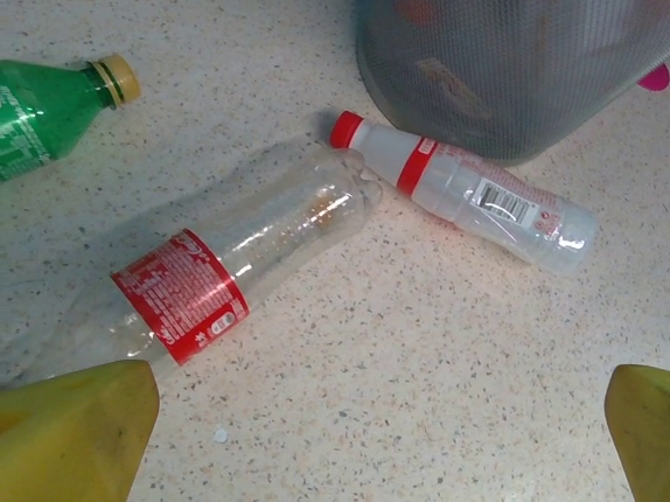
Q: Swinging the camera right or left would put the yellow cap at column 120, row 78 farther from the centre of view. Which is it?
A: Right.
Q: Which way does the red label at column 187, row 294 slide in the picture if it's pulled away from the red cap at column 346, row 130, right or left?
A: Left.
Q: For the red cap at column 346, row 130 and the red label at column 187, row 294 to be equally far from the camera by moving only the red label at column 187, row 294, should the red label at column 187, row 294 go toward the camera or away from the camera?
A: Away from the camera.
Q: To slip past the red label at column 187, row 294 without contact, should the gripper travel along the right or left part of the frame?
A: Right.
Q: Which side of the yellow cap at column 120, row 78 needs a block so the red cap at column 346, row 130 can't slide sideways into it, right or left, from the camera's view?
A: Right.
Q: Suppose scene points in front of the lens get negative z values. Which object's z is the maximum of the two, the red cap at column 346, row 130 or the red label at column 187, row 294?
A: The red label.
